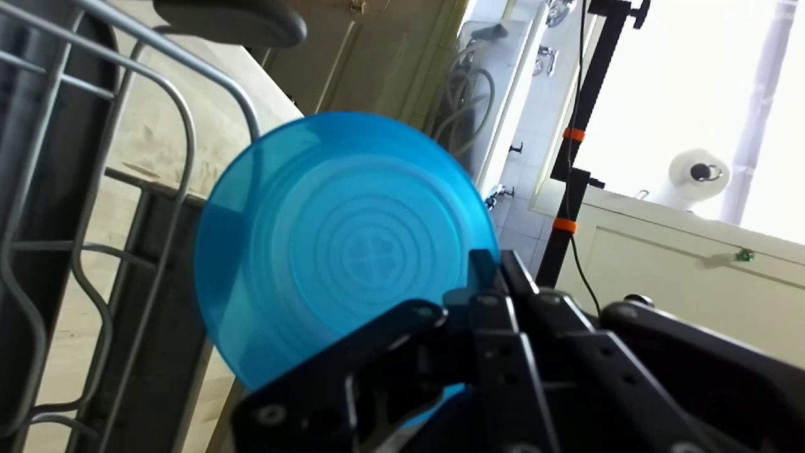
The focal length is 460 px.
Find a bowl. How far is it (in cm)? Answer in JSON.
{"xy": [371, 251], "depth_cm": 18.7}
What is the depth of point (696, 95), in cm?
142.3
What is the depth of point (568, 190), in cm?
61.8
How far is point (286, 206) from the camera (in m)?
0.18
